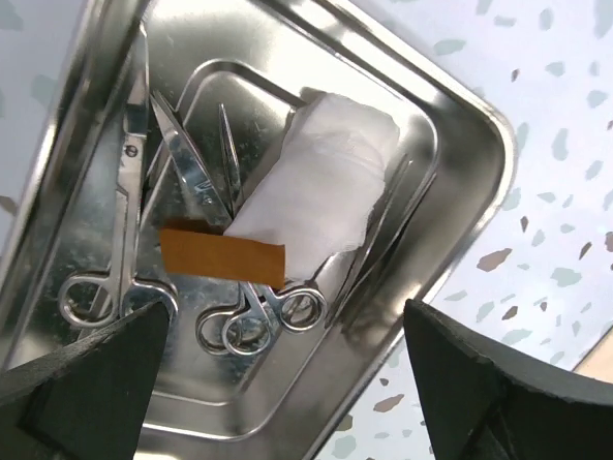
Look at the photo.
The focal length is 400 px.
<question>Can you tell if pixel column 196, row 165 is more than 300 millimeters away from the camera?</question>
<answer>no</answer>
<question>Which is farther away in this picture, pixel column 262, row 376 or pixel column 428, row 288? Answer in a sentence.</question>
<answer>Of pixel column 262, row 376 and pixel column 428, row 288, the one sitting further away is pixel column 262, row 376.</answer>
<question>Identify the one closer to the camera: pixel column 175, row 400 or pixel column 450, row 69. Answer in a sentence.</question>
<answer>Of the two, pixel column 175, row 400 and pixel column 450, row 69, the one nearest the camera is pixel column 450, row 69.</answer>
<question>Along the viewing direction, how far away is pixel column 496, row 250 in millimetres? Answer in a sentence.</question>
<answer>Pixel column 496, row 250 sits 235 millimeters from the camera.</answer>
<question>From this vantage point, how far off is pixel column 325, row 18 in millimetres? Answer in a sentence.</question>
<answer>Judging by eye, pixel column 325, row 18 is 150 millimeters from the camera.</answer>
